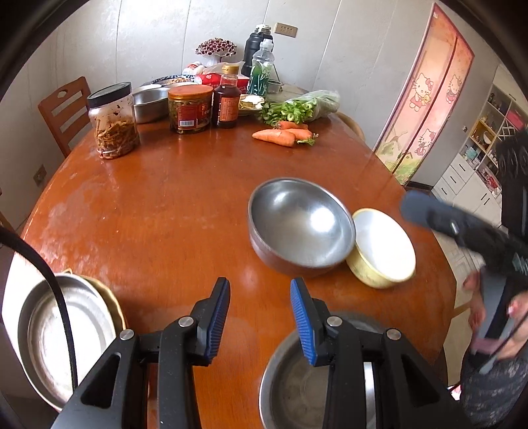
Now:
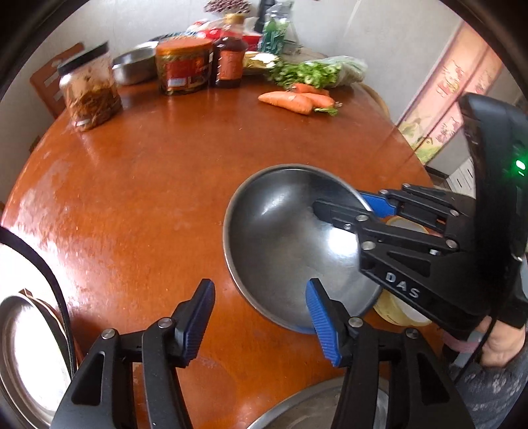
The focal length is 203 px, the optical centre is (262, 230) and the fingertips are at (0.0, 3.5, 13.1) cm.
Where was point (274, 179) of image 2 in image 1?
[273, 188]
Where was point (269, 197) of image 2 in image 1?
[270, 200]
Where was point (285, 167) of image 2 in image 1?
[281, 179]
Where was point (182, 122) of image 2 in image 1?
[195, 155]
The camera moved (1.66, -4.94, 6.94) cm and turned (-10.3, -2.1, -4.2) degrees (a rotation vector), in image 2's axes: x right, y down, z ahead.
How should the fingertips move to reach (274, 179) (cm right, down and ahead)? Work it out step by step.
Match in image 1: (273, 188)
Lens distortion: small
Corrected for the turn = (273, 188) rotated by (10.3, 2.1, 4.2) degrees = (286, 149)
Shift in y = 149 - 179 = -30 px
Pixels from centre = 149 - 230 = -81 px
Depth = (focal length * move down - pixels from centre * move ahead) / shift = (203 * (-4.94) - (-81) * 6.94) / (-30) = (-1002.82 - (-562.14)) / (-30) = -440.68 / (-30) = 14.7 cm
Right of the camera = (x - centre x) * depth / focal length = (274 - 262) * 14.7 / 203 = 0.9 cm
Down from the camera = (y - centre y) * depth / focal length = (179 - 230) * 14.7 / 203 = -3.7 cm
From the fingertips = (right, down, depth) - fingertips = (0.9, -3.7, 14.7) - (0.0, 3.5, 13.1) = (0.9, -7.2, 1.6) cm
Between the fingers? no
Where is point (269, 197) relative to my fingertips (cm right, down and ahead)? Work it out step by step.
Match in image 1: (270, 200)
Lens distortion: small
Corrected for the turn = (270, 200) rotated by (10.3, 2.1, 4.2) degrees = (282, 162)
Shift in y = 162 - 197 = -35 px
Pixels from centre = 162 - 230 = -68 px
Depth = (focal length * move down - pixels from centre * move ahead) / shift = (203 * (-4.94) - (-68) * 6.94) / (-35) = (-1002.82 - (-471.92)) / (-35) = -530.9 / (-35) = 15.2 cm
Right of the camera = (x - centre x) * depth / focal length = (269 - 262) * 15.2 / 203 = 0.5 cm
Down from the camera = (y - centre y) * depth / focal length = (197 - 230) * 15.2 / 203 = -2.5 cm
From the fingertips = (right, down, depth) - fingertips = (0.5, -2.5, 15.2) - (0.0, 3.5, 13.1) = (0.5, -6.0, 2.1) cm
Between the fingers? no
